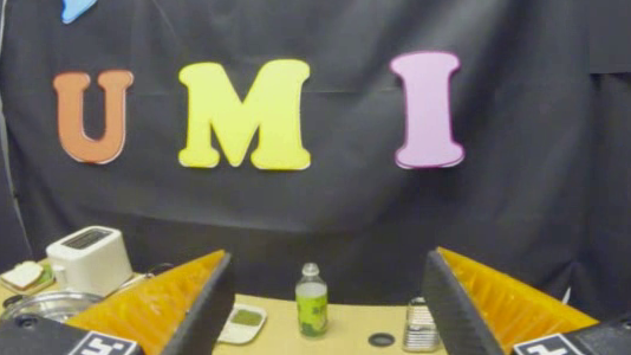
Operator: Can you tell how far the spot at pixel x=109, y=104 is from the camera? Tell me briefly.
Robot: Looks like 0.936 m.
Operator: the depth at the spot at pixel x=570, y=275? Tell me briefly.
Robot: 0.877 m from the camera.
Operator: Looking at this photo, would you say the spot at pixel x=296, y=179 is nearer to the camera than the spot at pixel x=336, y=329?
Robot: no
Operator: camera to the spot at pixel x=179, y=116 distance pls
Tell me briefly.
Robot: 0.956 m from the camera.
Operator: What's the spatial distance between the spot at pixel x=109, y=104 and the spot at pixel x=590, y=199? Tell me briefly.
Robot: 1.332 m
Operator: Estimate how far from the lens the spot at pixel x=590, y=199 is. Answer in a sentence.
Robot: I'd estimate 0.797 m.
Operator: Depth estimate for the spot at pixel x=297, y=131, please. Tell me briefly.
Robot: 0.927 m, roughly.
